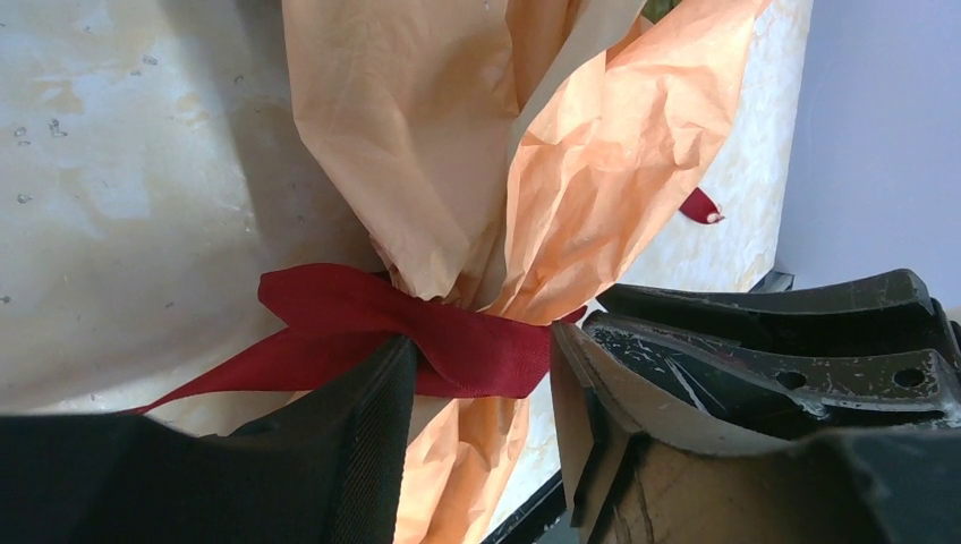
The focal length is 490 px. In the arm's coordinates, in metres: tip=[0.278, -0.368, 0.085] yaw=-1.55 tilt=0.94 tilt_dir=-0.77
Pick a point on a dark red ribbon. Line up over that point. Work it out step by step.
Dark red ribbon: pixel (341, 308)
Spot straight below the gripper: (488, 335)
Error right in the image ≈ -0.032 m
Error up in the image ≈ 0.010 m
Image right, in the arm's axes = (cos(yaw), sin(yaw)) = (cos(-1.55), sin(-1.55)) = (0.021, -1.000)
Image up, in the arm's axes = (-sin(yaw), cos(yaw)) = (1.000, 0.021)
Move = error right · image right + error up · image up = -0.032 · (0.021, -1.000) + 0.010 · (1.000, 0.021) = (0.009, 0.032) m
Goal = tip + move = (0.278, -0.368) + (0.009, 0.032) = (0.287, -0.336) m
Distance to move = √(0.009² + 0.032²) = 0.033 m
Lined up before moving (within 0.02 m)? 0.033 ≥ 0.02, so no
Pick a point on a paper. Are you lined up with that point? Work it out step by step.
Paper: pixel (515, 124)
Spot straight below the gripper: (488, 335)
Error right in the image ≈ 0.004 m
Error up in the image ≈ 0.062 m
Image right, in the arm's axes = (cos(yaw), sin(yaw)) = (cos(-1.55), sin(-1.55)) = (0.021, -1.000)
Image up, in the arm's axes = (-sin(yaw), cos(yaw)) = (1.000, 0.021)
Move = error right · image right + error up · image up = 0.004 · (0.021, -1.000) + 0.062 · (1.000, 0.021) = (0.062, -0.003) m
Goal = tip + move = (0.278, -0.368) + (0.062, -0.003) = (0.340, -0.371) m
Distance to move = √(0.062² + (-0.003)²) = 0.062 m
Lined up (within 0.02 m)? 0.062 ≥ 0.02, so no
